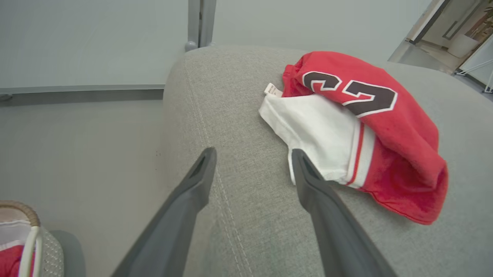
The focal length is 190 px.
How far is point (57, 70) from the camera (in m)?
0.519
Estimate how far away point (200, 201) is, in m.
0.084
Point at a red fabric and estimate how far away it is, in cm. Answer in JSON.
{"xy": [406, 182], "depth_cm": 16.1}
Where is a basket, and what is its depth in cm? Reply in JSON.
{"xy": [48, 254], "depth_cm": 28.5}
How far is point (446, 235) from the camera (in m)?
0.176
